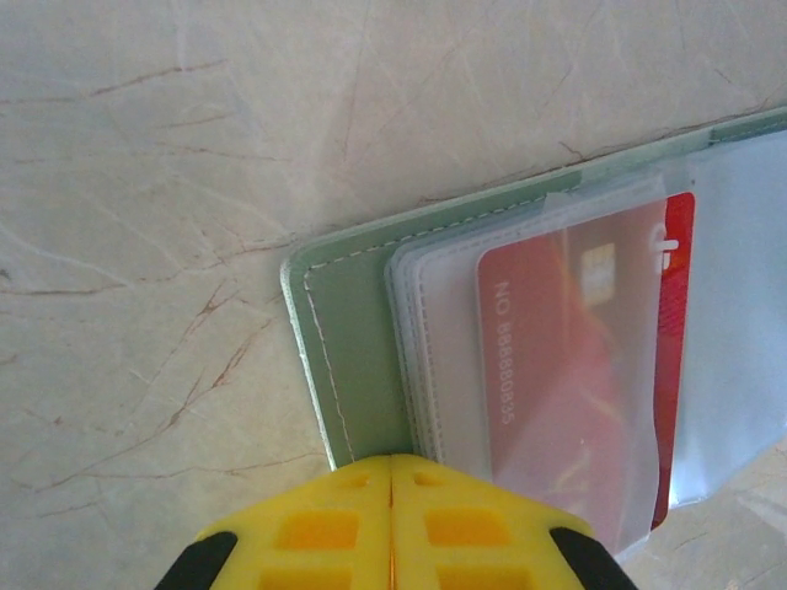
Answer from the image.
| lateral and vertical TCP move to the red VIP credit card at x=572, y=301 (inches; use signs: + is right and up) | 1.3, 1.3 |
